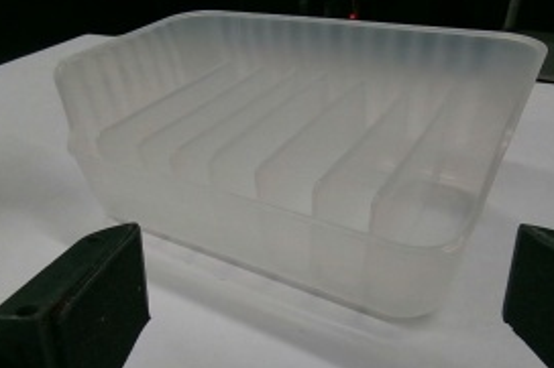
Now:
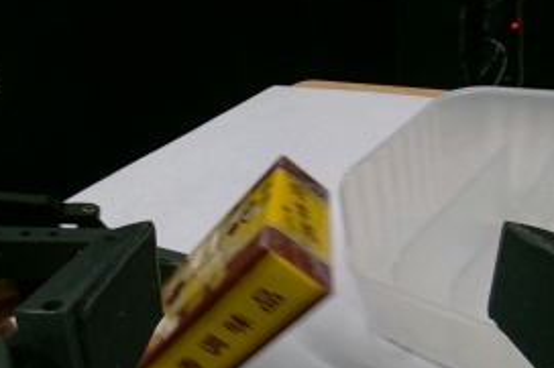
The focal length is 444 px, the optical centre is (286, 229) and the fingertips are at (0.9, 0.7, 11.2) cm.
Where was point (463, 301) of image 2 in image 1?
[151, 156]
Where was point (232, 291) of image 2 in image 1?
out of view
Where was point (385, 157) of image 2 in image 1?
[109, 56]
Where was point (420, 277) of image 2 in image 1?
[121, 144]
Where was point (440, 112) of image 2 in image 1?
[174, 31]
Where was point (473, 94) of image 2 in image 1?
[202, 16]
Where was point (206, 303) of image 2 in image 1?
out of view
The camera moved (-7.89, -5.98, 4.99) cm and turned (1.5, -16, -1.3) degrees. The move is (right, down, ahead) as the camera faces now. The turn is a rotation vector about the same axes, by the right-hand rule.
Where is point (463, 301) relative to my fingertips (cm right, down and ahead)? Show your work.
Match in image 1: (151, 156)
Lens distortion: small
With the camera's turn undone = (151, 156) rotated by (-1.5, 16, 1.3) degrees = (281, 169)
Disparity in x = 281 − 463 = -182 px
Pixels from centre = 281 − 286 = -5 px
Depth = (focal length × move right − pixels from centre × move ahead) ÷ disparity = (444 × (-7.89) − (-5) × 4.99) ÷ (-182) = (-3503.16 − (-24.95)) ÷ (-182) = -3478.21 ÷ (-182) = 19.1 cm
Right of the camera = (x − centre x) × depth ÷ focal length = (463 − 286) × 19.1 ÷ 444 = 7.6 cm
Down from the camera = (y − centre y) × depth ÷ focal length = (301 − 229) × 19.1 ÷ 444 = 3.1 cm
From the fingertips = (right, down, depth) − fingertips = (7.6, 3.1, 19.1) − (0.9, 0.7, 11.2) = (6.7, 2.4, 7.9) cm
Would the fingertips close on that exact spot? no
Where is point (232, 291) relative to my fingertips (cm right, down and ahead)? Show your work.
Match in image 1: out of view, so can't triangulate
Estimated depth ≈ 11.3 cm
Right of the camera = (x − centre x) × depth ÷ focal length = (232 − 286) × 11.3 ÷ 444 = -1.4 cm
Down from the camera = (y − centre y) × depth ÷ focal length = (291 − 229) × 11.3 ÷ 444 = 1.6 cm
From the fingertips = (right, down, depth) − fingertips = (-1.4, 1.6, 11.3) − (0.9, 0.7, 11.2) = (-2.3, 0.9, 0.1) cm
Would the fingertips close on that exact spot? maybe
